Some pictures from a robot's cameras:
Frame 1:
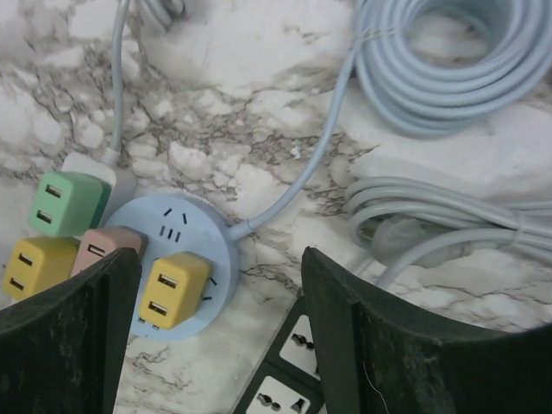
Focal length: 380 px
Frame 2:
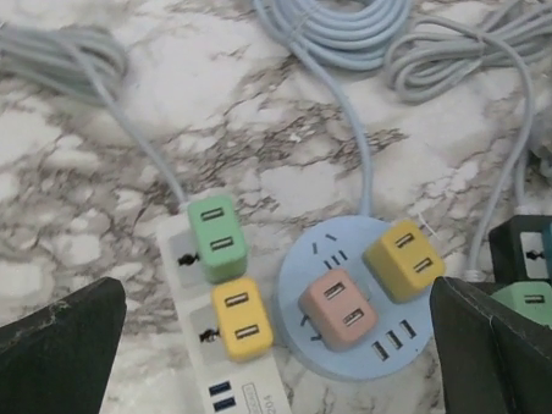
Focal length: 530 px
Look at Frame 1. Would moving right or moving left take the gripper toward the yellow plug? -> left
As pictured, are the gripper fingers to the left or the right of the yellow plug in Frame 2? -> left
